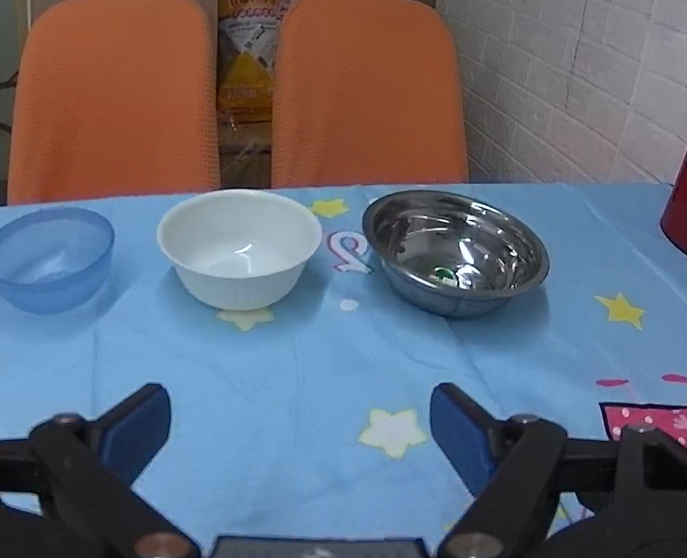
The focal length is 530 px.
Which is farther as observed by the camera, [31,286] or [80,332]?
[80,332]

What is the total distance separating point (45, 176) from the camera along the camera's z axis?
804 millimetres

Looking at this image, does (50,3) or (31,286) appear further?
(50,3)

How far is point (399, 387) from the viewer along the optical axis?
0.328 m

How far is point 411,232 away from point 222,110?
84.7cm

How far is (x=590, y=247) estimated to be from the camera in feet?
1.641

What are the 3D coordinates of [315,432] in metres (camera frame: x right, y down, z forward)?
(-0.015, 0.087, 0.294)

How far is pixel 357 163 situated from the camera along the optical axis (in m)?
0.968

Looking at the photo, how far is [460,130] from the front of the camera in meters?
1.004

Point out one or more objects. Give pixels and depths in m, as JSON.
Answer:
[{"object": "blue plastic bowl", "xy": [48, 258], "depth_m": 0.386}, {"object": "steel bowl", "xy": [455, 251], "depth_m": 0.434}, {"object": "white bowl", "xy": [239, 257], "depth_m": 0.415}]

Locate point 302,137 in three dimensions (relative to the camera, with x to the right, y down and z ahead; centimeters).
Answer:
(-7.2, -25.0, 91.5)

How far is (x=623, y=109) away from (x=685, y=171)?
28.1 cm

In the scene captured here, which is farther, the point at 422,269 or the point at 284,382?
the point at 422,269

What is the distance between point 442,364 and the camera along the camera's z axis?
346 millimetres

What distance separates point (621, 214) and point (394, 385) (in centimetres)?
41.4

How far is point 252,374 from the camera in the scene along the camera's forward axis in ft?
1.063

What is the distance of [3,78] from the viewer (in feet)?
3.786

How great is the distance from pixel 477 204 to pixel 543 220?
13.0 centimetres
